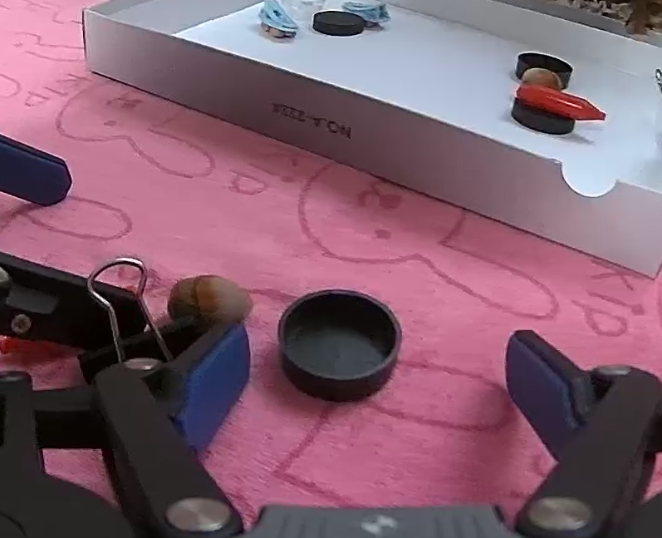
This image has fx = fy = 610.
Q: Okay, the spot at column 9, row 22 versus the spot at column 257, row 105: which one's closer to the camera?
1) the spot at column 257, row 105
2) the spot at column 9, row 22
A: 1) the spot at column 257, row 105
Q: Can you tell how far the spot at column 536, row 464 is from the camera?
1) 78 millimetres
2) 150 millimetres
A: 2) 150 millimetres
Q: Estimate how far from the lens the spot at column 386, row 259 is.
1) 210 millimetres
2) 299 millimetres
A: 1) 210 millimetres
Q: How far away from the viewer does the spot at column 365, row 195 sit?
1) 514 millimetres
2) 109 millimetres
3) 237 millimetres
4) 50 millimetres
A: 3) 237 millimetres
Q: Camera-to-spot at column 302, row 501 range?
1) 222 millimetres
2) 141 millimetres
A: 2) 141 millimetres
